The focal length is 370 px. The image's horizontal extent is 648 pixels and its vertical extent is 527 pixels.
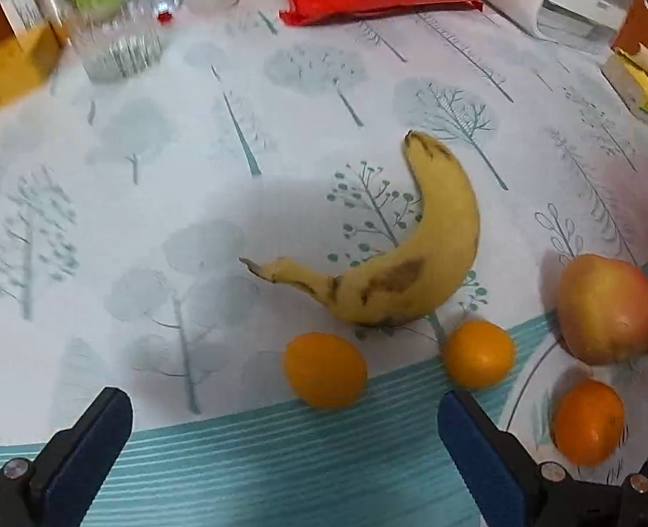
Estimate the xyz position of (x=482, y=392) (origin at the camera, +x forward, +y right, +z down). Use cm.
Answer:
(16.9, 8.4, 6.5)

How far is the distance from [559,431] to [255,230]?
0.661 ft

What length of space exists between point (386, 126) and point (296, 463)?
22.2 centimetres

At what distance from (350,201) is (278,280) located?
74mm

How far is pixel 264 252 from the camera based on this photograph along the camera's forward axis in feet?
0.64

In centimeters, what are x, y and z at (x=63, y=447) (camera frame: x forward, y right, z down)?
(6.4, -6.3, 4.5)

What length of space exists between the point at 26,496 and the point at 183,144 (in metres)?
0.23

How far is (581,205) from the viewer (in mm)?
239

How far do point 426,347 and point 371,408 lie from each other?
0.04m

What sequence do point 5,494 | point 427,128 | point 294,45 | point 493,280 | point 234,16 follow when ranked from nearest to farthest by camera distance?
point 5,494, point 493,280, point 427,128, point 294,45, point 234,16

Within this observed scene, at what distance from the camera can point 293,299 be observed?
18.3 cm

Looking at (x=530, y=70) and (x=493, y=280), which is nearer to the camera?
(x=493, y=280)

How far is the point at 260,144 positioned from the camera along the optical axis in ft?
0.76

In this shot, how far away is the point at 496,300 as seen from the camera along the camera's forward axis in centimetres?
19.3

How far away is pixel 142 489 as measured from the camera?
13.2 centimetres

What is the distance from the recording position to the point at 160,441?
144 mm

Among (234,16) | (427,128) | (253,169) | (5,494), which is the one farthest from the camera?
(234,16)

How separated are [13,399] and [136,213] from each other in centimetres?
13.7

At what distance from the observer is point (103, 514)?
0.400 feet

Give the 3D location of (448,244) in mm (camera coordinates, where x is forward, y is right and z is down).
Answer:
(172, 61, -10)

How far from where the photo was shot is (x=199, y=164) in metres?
0.22

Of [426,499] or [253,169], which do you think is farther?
[253,169]

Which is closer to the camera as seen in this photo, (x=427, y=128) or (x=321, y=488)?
(x=321, y=488)
